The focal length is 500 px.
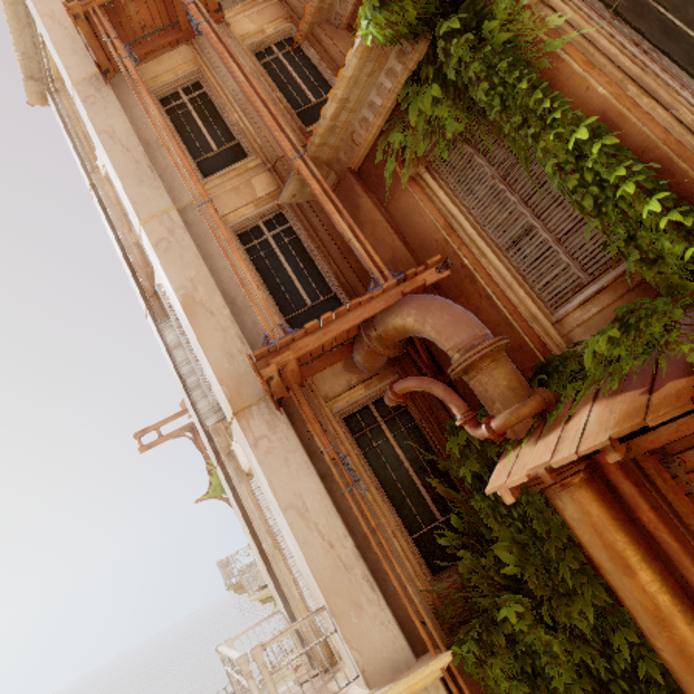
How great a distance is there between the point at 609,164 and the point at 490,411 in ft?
8.68

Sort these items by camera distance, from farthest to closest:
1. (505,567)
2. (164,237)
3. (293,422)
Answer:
(164,237), (293,422), (505,567)

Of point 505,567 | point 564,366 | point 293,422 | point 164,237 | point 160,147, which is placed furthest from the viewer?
point 160,147

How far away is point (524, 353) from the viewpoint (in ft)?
20.4

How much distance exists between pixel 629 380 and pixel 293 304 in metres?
5.24

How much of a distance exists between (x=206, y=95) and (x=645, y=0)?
790cm

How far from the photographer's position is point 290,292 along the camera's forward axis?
8.50 metres

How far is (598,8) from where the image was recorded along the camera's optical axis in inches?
199

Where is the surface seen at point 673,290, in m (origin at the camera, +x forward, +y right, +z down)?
(4.74, 2.84, -0.51)

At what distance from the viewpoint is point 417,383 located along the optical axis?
5754 mm

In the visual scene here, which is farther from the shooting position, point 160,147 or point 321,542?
point 160,147

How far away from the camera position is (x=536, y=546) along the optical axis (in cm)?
614

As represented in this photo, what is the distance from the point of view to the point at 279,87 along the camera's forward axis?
9.99 meters

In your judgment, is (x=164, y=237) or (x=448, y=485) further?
(x=164, y=237)

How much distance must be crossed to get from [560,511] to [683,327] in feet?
6.91

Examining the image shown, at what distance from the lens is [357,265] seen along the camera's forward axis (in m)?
8.17

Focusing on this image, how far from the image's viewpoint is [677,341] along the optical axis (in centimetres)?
419

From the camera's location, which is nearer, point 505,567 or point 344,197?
point 505,567

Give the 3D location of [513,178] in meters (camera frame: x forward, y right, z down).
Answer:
(6.03, 1.92, -1.99)

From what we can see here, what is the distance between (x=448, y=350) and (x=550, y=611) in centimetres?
321

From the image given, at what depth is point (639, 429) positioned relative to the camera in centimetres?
397

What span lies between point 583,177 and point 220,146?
22.8 feet

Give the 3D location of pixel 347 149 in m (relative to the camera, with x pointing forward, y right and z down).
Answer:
(7.24, -0.02, -2.91)
